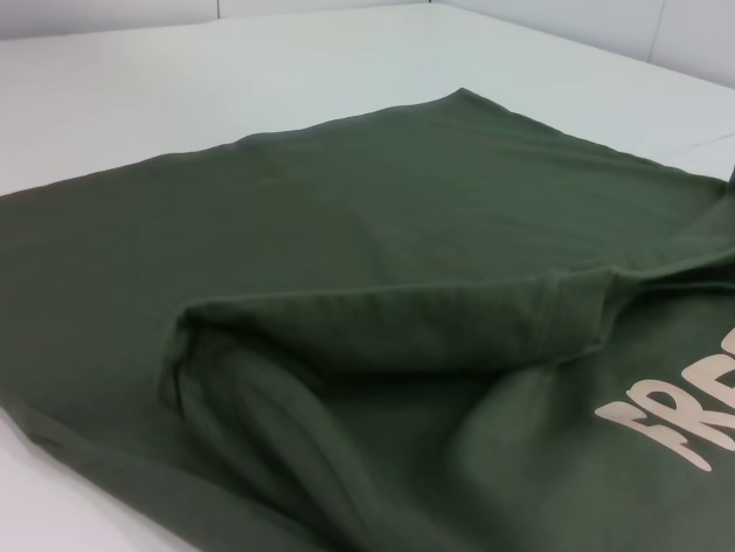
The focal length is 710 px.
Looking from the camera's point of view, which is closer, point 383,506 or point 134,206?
point 383,506

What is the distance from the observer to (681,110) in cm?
73.7

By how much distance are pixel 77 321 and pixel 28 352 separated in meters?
0.030

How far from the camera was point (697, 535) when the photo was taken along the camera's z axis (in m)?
0.264

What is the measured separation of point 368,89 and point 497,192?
25.0 centimetres

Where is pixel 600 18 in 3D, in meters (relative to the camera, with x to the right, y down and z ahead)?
(0.304, -0.338, 0.949)

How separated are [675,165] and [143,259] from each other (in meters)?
0.436

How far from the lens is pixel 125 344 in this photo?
1.092ft

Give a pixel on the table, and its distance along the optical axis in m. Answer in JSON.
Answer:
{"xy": [168, 80], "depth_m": 0.694}

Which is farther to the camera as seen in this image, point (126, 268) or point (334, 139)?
point (334, 139)

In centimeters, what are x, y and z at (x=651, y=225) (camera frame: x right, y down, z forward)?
(18.8, -3.4, 47.8)

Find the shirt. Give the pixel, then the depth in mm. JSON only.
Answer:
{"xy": [342, 230], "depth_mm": 449}

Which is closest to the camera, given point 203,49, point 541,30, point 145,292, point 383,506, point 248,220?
point 383,506

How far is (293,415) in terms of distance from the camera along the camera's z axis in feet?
0.902

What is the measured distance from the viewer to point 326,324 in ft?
0.990

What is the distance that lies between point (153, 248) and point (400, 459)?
0.682 ft

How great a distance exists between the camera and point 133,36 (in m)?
0.821

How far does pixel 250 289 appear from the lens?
38.2 cm

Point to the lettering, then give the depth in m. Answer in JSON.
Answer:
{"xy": [693, 418], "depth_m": 0.319}

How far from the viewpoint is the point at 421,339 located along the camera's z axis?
315mm
